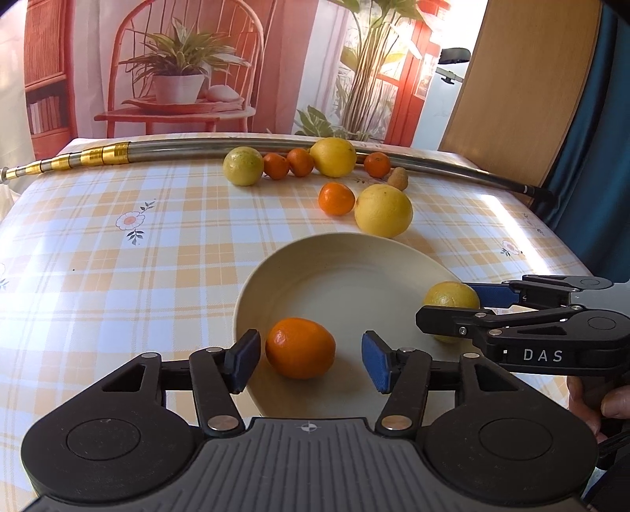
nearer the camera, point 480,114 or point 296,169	point 296,169
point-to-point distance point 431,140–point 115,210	1.101 metres
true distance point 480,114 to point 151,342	0.843 metres
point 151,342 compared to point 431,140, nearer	point 151,342
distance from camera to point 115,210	0.261 metres
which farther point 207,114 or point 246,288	point 207,114
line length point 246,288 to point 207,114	0.699 metres
